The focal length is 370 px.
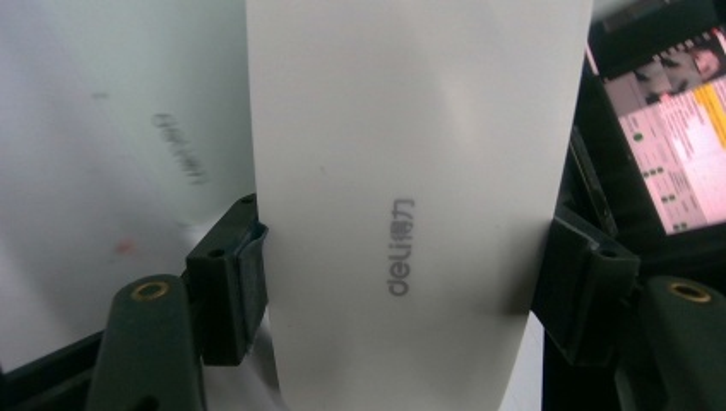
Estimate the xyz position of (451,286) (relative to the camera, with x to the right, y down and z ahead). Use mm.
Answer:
(21, 19, 86)

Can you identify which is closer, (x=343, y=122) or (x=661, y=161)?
(x=343, y=122)

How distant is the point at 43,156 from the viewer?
0.09 metres

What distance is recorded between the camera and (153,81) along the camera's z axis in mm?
110

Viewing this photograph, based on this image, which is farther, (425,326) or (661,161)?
(661,161)

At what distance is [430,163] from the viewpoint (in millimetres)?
79

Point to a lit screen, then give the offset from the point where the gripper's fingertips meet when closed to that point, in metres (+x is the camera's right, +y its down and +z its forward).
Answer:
(668, 129), offset (1.001, -0.257, 1.105)

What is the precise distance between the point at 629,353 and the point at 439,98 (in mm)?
60

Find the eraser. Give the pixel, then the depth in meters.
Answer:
(411, 196), 0.081 meters

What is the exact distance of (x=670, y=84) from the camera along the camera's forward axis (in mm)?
1222

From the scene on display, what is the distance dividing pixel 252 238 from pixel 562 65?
0.07 m

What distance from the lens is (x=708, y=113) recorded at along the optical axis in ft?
3.81

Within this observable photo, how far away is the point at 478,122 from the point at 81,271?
97 millimetres

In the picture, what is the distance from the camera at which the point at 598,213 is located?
1128mm

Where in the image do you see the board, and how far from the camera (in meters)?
(110, 172), 0.100 meters

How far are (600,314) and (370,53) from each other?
0.224 ft

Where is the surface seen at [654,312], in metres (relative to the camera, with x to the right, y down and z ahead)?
(0.049, 0.018, 0.061)

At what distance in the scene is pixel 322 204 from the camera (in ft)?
0.27

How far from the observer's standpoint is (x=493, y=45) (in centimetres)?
7.2

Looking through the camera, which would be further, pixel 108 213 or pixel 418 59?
pixel 108 213
